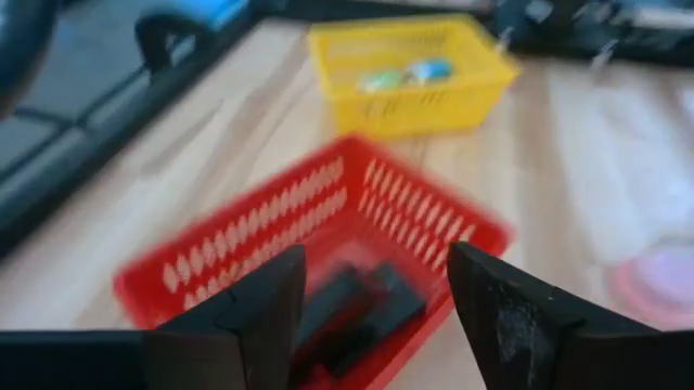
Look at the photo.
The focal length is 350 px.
* **the yellow basket near (358, 48) offset from the fingertips along pointing direction:** 26.8cm.
* **end effector to the red basket near (348, 204) axial:** 13.0cm.
* **the red basket near (348, 204) side relative to gripper (left/right):** Left.
* **wrist-cam gripper alignment to the yellow basket near (358, 48):** 0.2cm left; 7.6cm up.
